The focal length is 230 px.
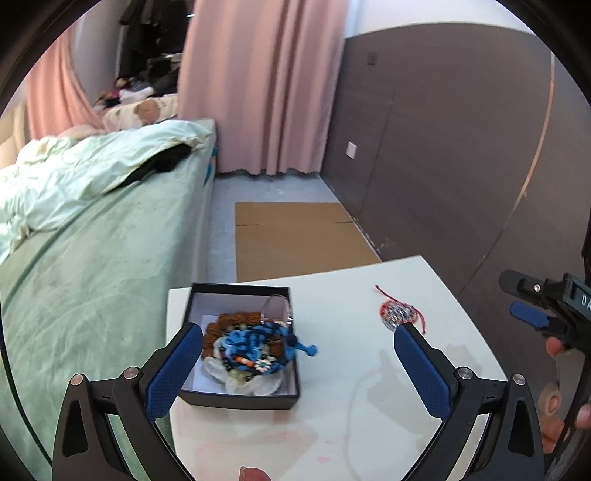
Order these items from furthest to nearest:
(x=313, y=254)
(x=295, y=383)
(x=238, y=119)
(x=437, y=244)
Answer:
(x=238, y=119) > (x=313, y=254) > (x=437, y=244) > (x=295, y=383)

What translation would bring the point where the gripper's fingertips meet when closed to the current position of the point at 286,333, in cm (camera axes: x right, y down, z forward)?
(-1.0, 3.2, 6.2)

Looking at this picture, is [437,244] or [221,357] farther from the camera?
[437,244]

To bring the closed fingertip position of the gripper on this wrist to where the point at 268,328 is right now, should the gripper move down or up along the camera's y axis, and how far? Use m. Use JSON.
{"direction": "down", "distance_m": 0.034}

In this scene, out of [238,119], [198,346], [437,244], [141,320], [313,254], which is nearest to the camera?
[198,346]

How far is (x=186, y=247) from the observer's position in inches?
17.06

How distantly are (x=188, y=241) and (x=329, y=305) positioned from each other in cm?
33.5

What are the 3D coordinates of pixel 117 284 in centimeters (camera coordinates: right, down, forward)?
(-26.5, 4.0, 25.7)

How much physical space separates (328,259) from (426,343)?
3.148 feet

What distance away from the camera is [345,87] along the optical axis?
118.2 cm

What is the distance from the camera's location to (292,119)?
1.332 m

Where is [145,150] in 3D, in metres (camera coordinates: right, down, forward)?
(-0.449, -0.316, 0.508)

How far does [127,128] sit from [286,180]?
1.291m

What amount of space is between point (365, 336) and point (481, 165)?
66.0cm

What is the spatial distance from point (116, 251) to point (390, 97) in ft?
3.924

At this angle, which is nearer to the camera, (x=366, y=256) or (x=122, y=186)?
(x=122, y=186)

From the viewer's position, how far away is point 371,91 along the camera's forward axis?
949mm

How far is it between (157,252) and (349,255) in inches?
35.16

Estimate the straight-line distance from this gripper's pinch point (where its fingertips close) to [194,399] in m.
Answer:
0.124

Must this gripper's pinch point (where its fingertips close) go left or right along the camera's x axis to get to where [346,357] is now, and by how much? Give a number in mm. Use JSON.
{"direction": "right", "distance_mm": 57}

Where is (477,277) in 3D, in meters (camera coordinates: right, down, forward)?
(0.572, 0.064, 0.555)

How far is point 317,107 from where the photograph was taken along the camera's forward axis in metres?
1.295

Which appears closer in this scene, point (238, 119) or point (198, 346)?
point (198, 346)

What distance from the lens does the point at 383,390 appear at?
21.4cm

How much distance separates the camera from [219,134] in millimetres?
1302

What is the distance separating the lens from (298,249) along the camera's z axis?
3.497 feet

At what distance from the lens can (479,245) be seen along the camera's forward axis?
54.4cm
